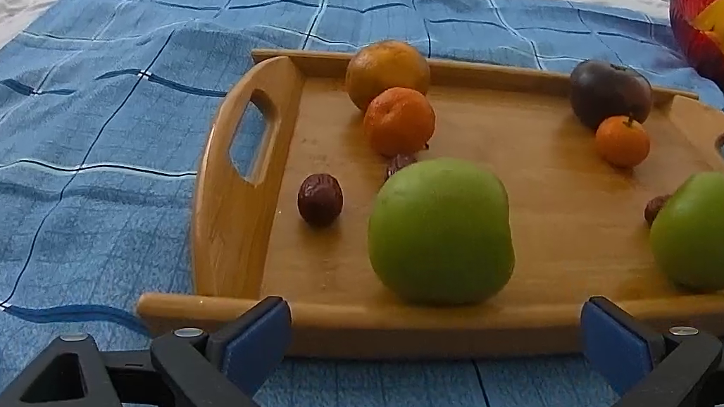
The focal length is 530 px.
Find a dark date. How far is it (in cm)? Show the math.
Location: (320, 198)
Edges: (320, 173), (320, 228)
Apparent size = 228 - 173 = 55 px
Physical size ≈ 2.6 cm
Distance from the camera = focal length × physical size / apparent size = 530 × 2.6 / 55 = 25.1 cm
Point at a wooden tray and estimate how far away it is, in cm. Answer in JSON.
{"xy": [245, 218], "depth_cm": 22.4}
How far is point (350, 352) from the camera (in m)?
0.186
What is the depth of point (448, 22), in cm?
55.6
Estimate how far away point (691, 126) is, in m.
0.394
